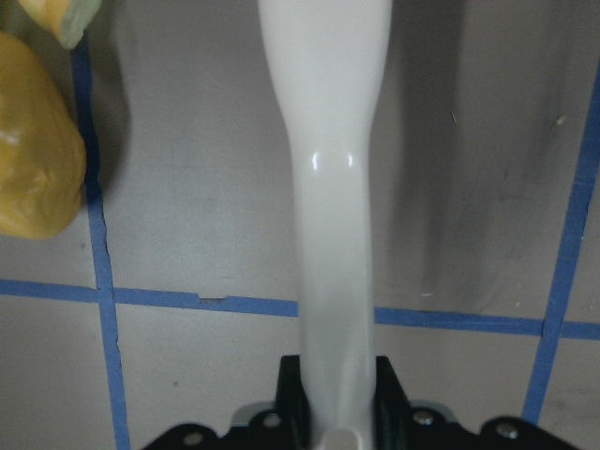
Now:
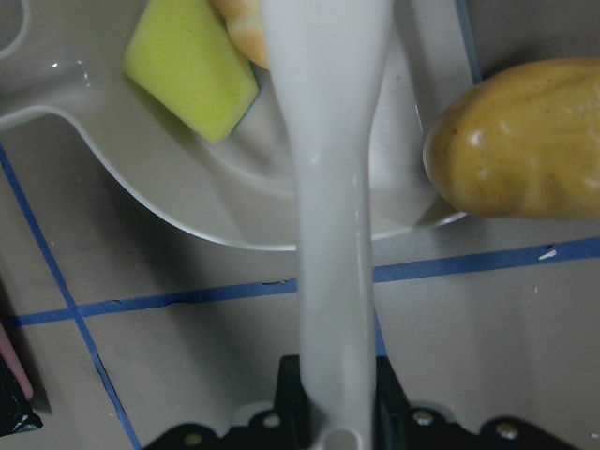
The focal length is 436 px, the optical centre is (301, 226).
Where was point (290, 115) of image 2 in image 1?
moved
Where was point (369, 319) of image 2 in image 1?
moved
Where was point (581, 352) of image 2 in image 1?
out of view
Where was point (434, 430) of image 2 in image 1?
on the gripper
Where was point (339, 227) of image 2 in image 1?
moved
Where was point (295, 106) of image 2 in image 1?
moved
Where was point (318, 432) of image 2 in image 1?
moved
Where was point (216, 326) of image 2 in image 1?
out of view
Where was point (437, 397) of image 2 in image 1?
out of view
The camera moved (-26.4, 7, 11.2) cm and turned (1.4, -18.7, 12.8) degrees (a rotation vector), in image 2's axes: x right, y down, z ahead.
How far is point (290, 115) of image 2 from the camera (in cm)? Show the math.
Match in image 1: it moved, so can't triangulate
Depth by eye ≈ 13.0 cm
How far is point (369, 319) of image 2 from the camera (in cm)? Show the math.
Match in image 1: it moved, so can't triangulate
Depth by eye ≈ 12.9 cm
